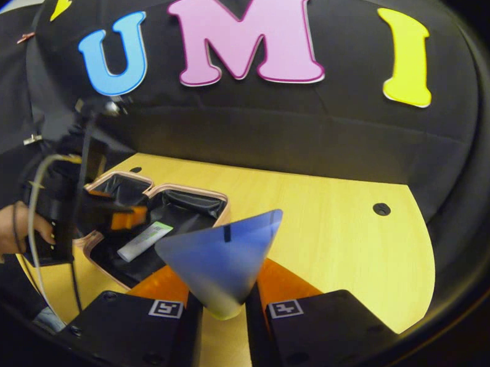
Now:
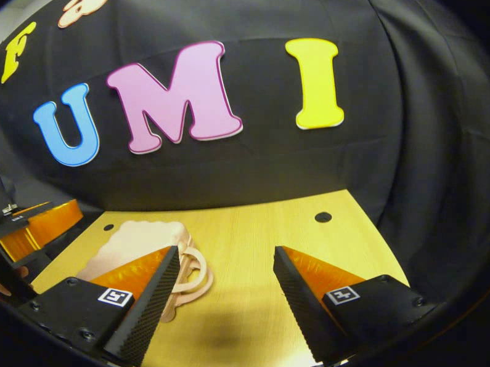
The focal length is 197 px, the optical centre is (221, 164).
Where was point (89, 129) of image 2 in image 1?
[137, 56]
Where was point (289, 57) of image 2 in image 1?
[381, 21]
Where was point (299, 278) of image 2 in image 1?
on the gripper
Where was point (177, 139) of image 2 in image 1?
[240, 75]
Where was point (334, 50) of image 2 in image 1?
[426, 32]
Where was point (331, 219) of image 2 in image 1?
[389, 213]
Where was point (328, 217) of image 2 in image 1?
[387, 210]
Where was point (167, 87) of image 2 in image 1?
[239, 18]
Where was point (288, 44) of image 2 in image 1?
[380, 10]
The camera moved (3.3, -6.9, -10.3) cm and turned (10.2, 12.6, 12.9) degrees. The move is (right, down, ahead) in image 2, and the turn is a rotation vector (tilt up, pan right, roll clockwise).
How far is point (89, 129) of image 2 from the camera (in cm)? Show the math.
In image 1: (137, 56)
Lens distortion: too large to triangulate
Depth by eye ≈ 53.0 cm
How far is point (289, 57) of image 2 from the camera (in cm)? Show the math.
In image 1: (381, 21)
Lens distortion: too large to triangulate
Depth by eye ≈ 44.7 cm
